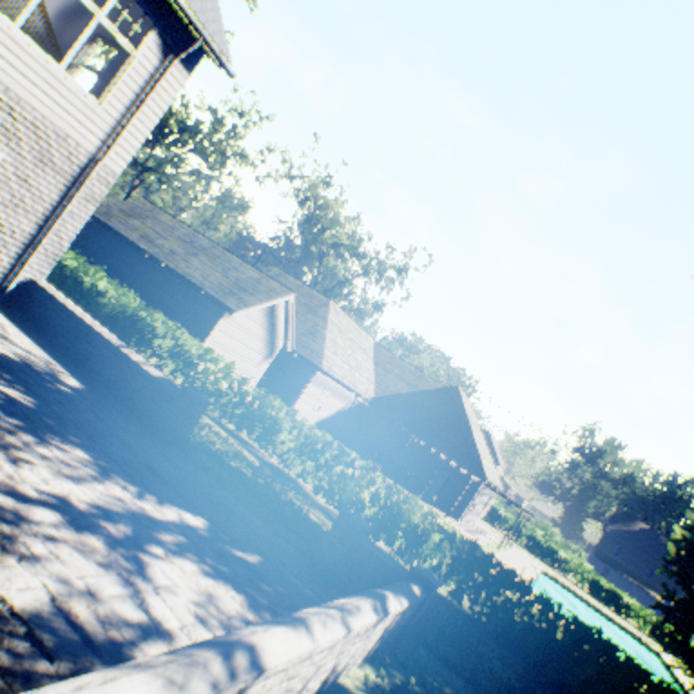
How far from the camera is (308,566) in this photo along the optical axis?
856cm

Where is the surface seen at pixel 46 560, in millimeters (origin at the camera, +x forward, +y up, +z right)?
(4866, -1773, -2455)

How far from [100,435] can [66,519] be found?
293 centimetres

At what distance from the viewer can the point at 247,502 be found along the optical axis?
997cm

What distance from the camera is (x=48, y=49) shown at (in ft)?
48.1

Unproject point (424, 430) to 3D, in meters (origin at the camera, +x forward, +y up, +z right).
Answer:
(41.26, -6.11, 5.72)

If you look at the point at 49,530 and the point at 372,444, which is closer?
the point at 49,530

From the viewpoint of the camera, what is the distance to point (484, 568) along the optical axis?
54.4 ft

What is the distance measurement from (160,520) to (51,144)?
26.5ft

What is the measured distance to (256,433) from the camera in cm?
2037

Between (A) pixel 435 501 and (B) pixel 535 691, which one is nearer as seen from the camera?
(B) pixel 535 691

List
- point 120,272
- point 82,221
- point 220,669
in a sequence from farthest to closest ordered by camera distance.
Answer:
point 120,272
point 82,221
point 220,669

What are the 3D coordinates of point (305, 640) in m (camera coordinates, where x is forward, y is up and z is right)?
(4.32, -2.23, -0.30)

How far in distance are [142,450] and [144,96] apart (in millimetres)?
7545

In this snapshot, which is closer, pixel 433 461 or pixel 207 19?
pixel 207 19

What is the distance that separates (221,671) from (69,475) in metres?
4.11

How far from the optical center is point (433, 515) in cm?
1681

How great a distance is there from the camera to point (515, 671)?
1367 cm

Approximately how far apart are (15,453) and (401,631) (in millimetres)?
5306

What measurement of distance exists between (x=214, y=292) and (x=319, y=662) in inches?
880

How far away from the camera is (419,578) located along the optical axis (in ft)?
26.1

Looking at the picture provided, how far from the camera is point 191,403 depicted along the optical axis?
33.3 feet

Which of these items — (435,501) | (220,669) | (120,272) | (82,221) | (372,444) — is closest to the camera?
(220,669)
